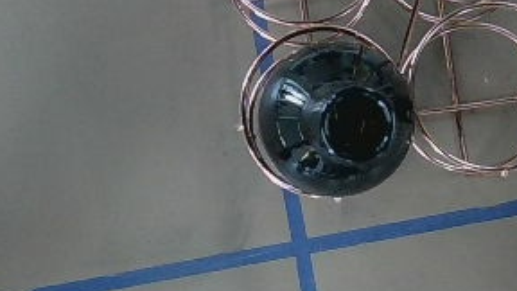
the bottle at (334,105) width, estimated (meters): 0.069
